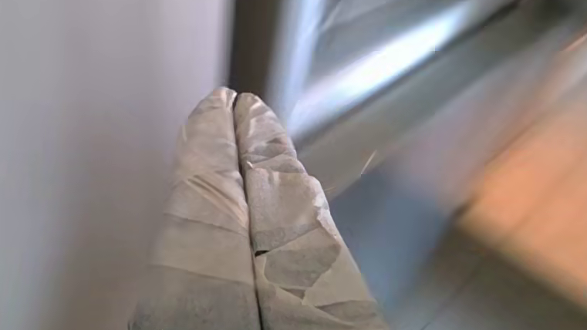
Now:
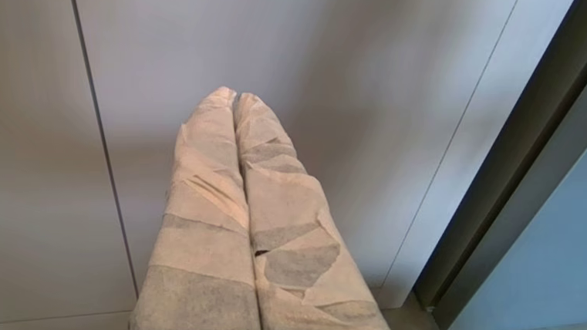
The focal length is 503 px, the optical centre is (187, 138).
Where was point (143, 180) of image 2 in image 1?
out of view
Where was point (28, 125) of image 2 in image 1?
out of view
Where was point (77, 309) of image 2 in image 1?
out of view
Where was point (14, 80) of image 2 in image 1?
out of view
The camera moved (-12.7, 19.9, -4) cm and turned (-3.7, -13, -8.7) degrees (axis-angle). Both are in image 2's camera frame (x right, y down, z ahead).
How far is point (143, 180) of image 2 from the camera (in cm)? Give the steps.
Match in image 1: out of view, so can't triangulate
Depth ≈ 62.8 cm
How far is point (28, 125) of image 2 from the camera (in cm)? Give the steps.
Match in image 1: out of view, so can't triangulate
Depth ≈ 53.4 cm
